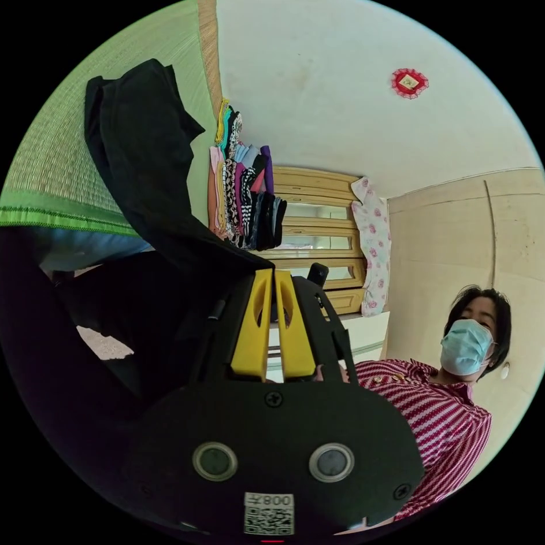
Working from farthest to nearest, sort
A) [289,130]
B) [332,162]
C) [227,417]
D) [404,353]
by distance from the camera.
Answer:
1. [404,353]
2. [332,162]
3. [289,130]
4. [227,417]

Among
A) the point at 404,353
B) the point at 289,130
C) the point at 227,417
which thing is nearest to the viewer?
the point at 227,417

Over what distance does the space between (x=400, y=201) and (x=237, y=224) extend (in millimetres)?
2990

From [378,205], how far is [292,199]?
1213 mm

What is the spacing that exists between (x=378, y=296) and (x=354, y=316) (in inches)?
16.17

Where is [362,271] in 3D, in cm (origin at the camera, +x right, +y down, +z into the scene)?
(111.3, -1.2, 183.0)

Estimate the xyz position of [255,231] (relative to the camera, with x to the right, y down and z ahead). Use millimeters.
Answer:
(-137, -323, 1254)

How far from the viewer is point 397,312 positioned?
2315 millimetres

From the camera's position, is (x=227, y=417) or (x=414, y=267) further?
(x=414, y=267)

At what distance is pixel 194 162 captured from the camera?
1.662 feet

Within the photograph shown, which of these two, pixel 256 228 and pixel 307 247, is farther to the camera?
pixel 307 247

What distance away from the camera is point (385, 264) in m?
1.75

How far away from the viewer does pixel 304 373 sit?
6.0 cm

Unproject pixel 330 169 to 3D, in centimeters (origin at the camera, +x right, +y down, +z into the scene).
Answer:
(71.7, -128.8, 171.2)

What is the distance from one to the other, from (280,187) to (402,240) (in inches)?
88.52

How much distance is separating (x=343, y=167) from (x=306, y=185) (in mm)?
551

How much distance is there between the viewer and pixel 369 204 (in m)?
1.78

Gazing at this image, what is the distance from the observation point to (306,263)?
6.058 ft

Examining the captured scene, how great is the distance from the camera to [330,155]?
56.11 inches

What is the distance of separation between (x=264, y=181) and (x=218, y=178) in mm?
733

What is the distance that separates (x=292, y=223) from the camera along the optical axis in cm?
178.6

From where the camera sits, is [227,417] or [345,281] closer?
[227,417]

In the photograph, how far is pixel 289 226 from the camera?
1.79 meters
